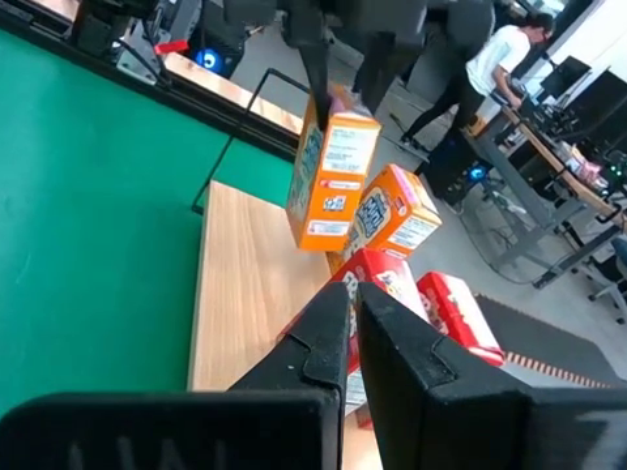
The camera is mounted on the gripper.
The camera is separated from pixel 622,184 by 290 cm.
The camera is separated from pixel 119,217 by 40 cm.
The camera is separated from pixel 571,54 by 392 cm.
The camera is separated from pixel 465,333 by 28 cm.
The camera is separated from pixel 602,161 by 309 cm.
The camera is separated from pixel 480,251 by 328 cm.
